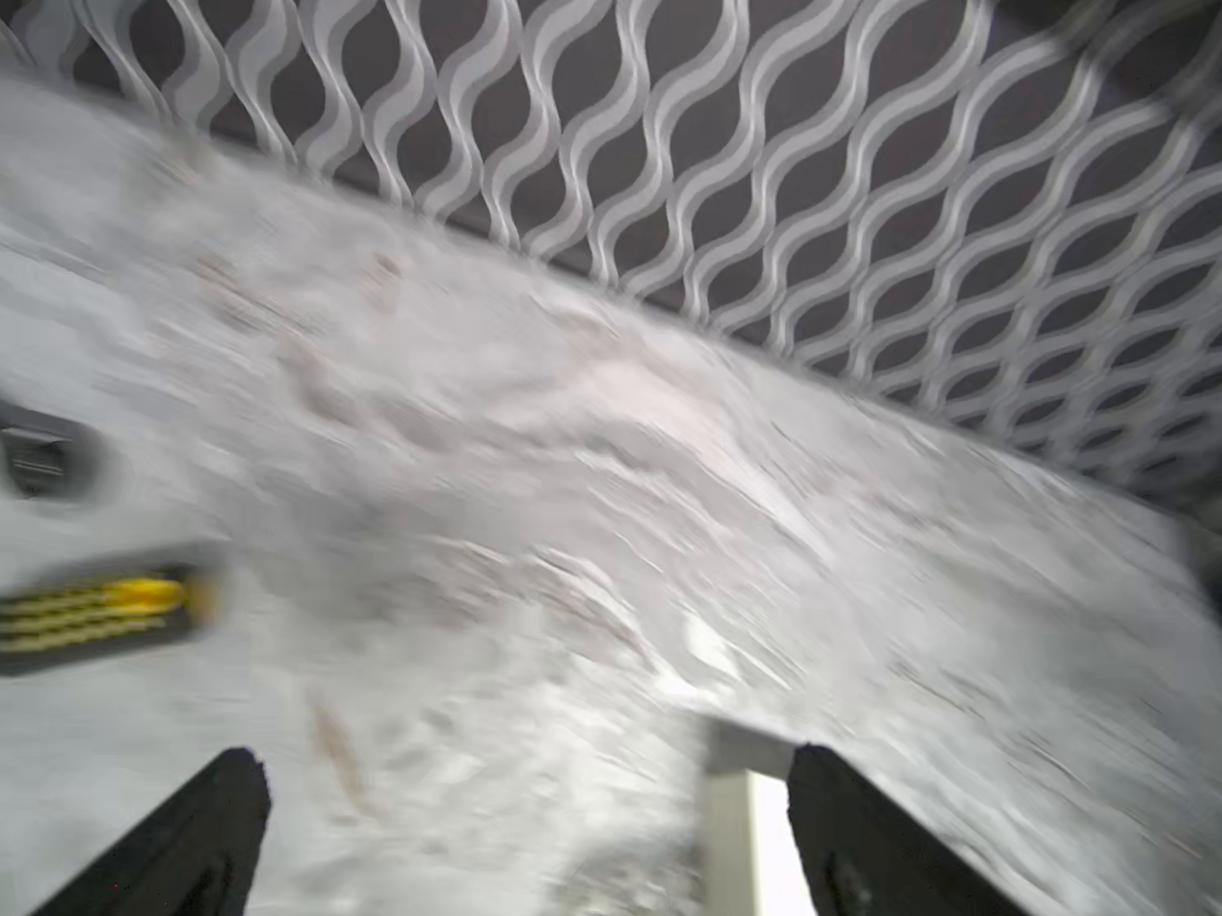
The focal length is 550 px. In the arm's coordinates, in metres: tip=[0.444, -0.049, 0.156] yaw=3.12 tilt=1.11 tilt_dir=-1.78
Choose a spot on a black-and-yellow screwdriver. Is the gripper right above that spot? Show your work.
Black-and-yellow screwdriver: pixel (73, 614)
Where the gripper would land: (393, 836)
Offset right in the image ≈ -0.119 m
Offset up in the image ≈ 0.057 m
Image right, in the arm's axes = (cos(yaw), sin(yaw)) = (cos(3.12), sin(3.12)) = (-1.000, 0.022)
Image up, in the arm's axes = (-sin(yaw), cos(yaw)) = (-0.022, -1.000)
Move = offset right × image right + offset up × image up = -0.119 × (-1.000, 0.022) + 0.057 × (-0.022, -1.000) = (0.118, -0.060) m
Goal = tip + move = (0.444, -0.049) + (0.118, -0.060) = (0.562, -0.109) m
Length of the move = √(0.118² + (-0.060)²) = 0.132 m
Lined up (within 0.02 m)? 0.132 ≥ 0.02, so no
